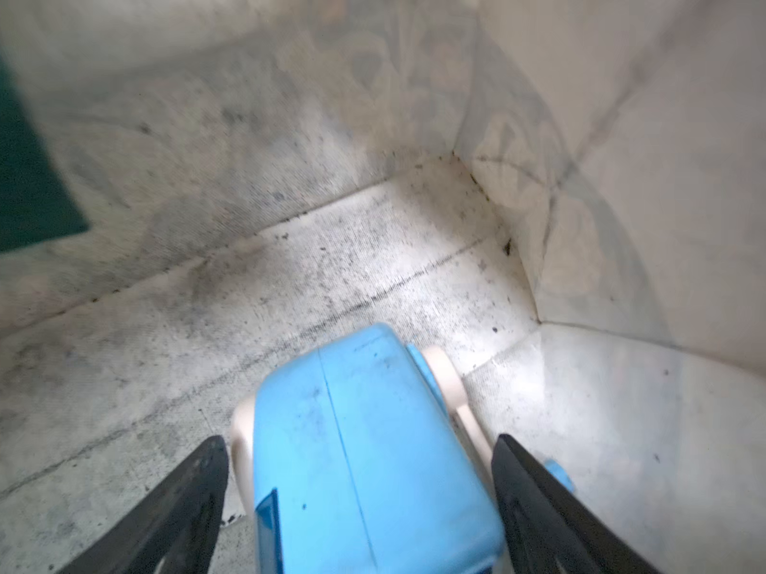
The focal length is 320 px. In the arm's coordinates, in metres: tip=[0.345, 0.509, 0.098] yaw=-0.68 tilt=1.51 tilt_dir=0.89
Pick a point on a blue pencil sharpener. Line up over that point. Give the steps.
Blue pencil sharpener: at (366, 447)
Where the gripper would land: (364, 464)
Error right in the picture ≈ 0.001 m
Error up in the picture ≈ 0.001 m
Picture right, in the arm's axes = (cos(yaw), sin(yaw)) = (cos(-0.68), sin(-0.68)) = (0.778, -0.629)
Picture up, in the arm's axes = (-sin(yaw), cos(yaw)) = (0.629, 0.778)
Move = error right × picture right + error up × picture up = 0.001 × (0.778, -0.629) + 0.001 × (0.629, 0.778) = (0.001, 0.000) m
Target = tip + move = (0.345, 0.509) + (0.001, 0.000) = (0.346, 0.509) m
Length of the move = √(0.001² + 0.000²) = 0.001 m
Lined up to begin with (within 0.02 m)? 0.001 < 0.02, so yes
